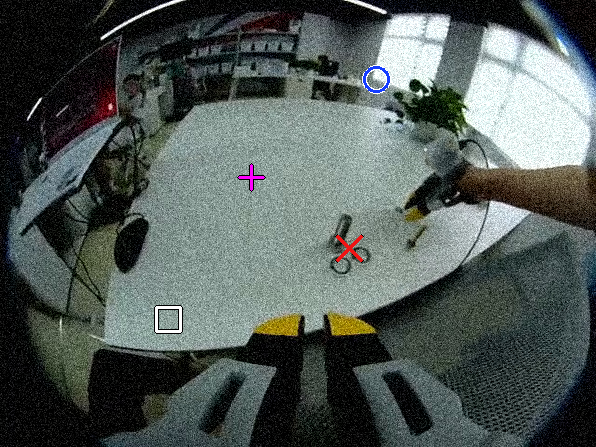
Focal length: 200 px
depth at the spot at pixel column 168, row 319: 20cm
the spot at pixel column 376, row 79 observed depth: 320cm
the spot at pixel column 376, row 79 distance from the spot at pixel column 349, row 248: 452cm
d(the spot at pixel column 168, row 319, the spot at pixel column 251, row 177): 34cm
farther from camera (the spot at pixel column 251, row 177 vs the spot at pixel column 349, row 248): The spot at pixel column 251, row 177
